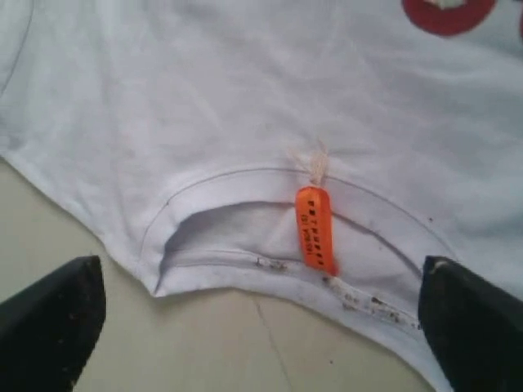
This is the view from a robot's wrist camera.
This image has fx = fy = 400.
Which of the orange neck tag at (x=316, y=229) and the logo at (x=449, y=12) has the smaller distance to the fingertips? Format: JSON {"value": "orange neck tag"}
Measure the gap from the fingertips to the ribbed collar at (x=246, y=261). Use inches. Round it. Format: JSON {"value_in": 5}
